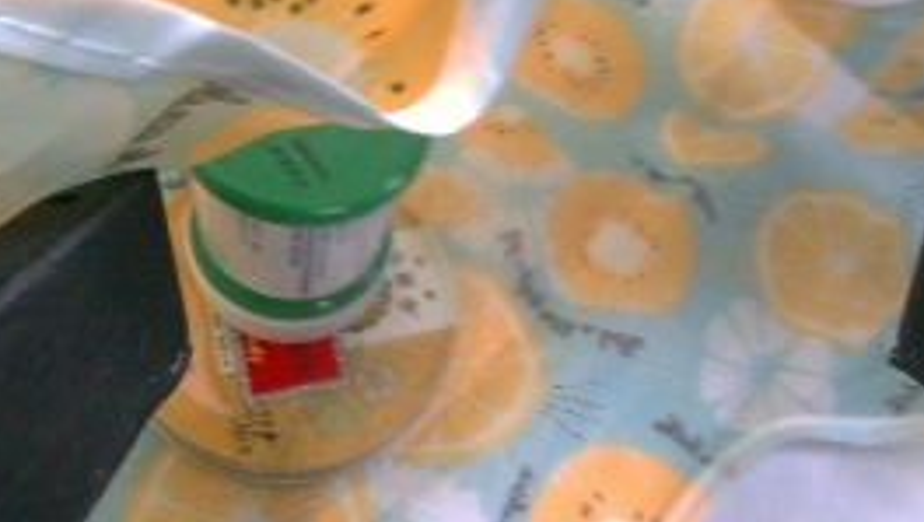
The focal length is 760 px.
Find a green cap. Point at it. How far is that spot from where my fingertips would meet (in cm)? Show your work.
Where the fingertips would meet: pixel (523, 240), depth ≈ 10.8 cm
Green cap: pixel (306, 176), depth ≈ 12.0 cm
Forward = object depth − fingertip depth = 12.0 − 10.8 = 1.2 cm
Right of the fingertips ≈ -3.4 cm
Down from the fingertips ≈ -1.1 cm
Distance = √(forward² + right² + down²) = √(1.2² + (-3.4)² + (-1.1)²) = 3.8 cm
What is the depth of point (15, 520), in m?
0.061
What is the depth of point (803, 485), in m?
0.196
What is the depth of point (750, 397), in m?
0.202
